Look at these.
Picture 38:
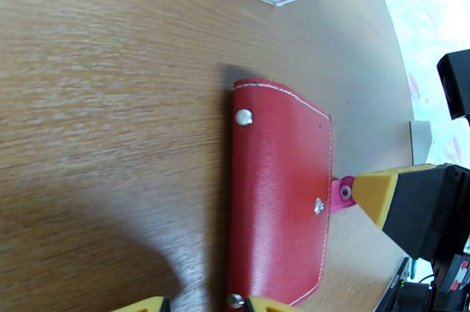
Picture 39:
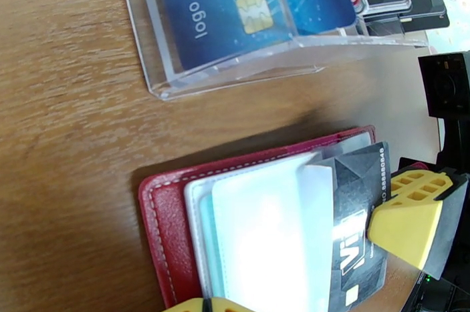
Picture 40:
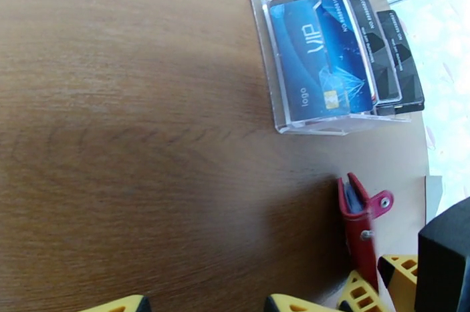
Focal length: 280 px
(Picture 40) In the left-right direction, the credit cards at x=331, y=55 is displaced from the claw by 7.3 cm right.
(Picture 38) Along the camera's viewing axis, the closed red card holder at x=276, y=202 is 10.8 cm out.
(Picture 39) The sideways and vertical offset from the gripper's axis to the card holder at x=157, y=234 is 1.9 cm left and 2.7 cm up.
